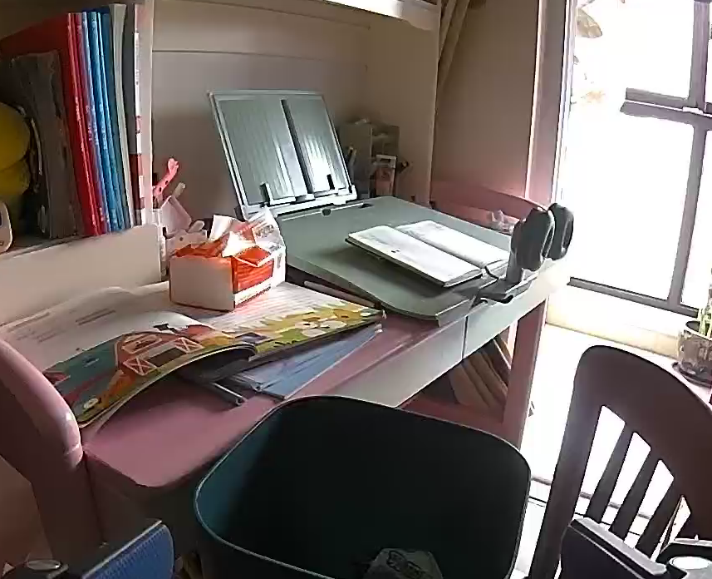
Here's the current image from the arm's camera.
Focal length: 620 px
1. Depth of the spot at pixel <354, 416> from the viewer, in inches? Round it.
Maybe 21 inches.
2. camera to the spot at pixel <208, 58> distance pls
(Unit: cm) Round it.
About 104 centimetres from the camera.
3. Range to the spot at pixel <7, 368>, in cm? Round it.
It's 44 centimetres away.
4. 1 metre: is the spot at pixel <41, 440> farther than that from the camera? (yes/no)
No.
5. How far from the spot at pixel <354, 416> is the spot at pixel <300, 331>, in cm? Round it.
roughly 13 centimetres
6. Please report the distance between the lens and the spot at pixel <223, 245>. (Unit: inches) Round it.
27 inches.
